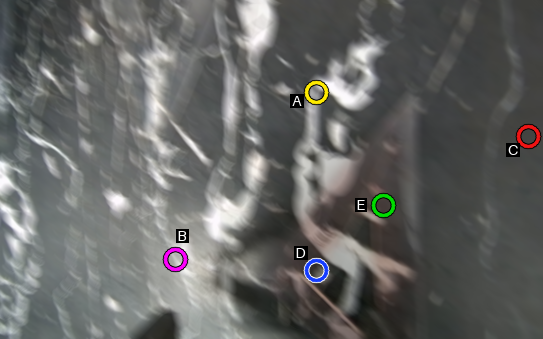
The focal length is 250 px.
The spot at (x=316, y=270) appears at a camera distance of 10.2 cm.
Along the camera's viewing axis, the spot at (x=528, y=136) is 8.3 cm out.
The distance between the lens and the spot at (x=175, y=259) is 11.9 cm.
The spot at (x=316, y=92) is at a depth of 9.8 cm.
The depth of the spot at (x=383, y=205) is 9.5 cm.
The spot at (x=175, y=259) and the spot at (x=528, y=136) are 14.3 cm apart.
